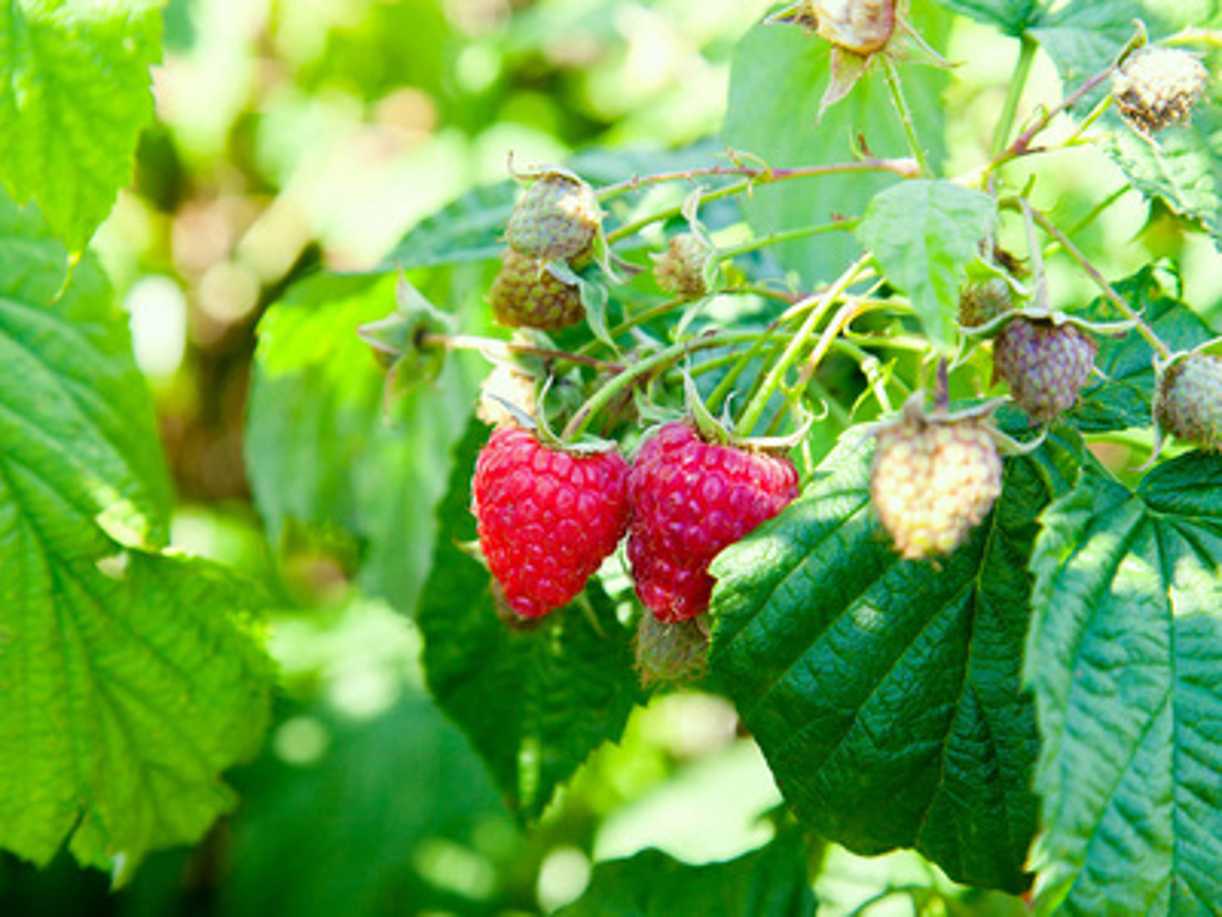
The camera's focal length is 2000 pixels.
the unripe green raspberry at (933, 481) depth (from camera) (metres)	0.207
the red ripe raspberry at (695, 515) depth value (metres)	0.229
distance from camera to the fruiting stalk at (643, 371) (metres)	0.240
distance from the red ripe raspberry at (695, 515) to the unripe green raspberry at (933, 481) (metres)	0.033
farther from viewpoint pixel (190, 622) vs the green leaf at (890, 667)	pixel (190, 622)
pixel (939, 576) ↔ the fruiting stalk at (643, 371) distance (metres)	0.043
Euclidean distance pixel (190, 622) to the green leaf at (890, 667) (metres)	0.108
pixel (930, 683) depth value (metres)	0.227
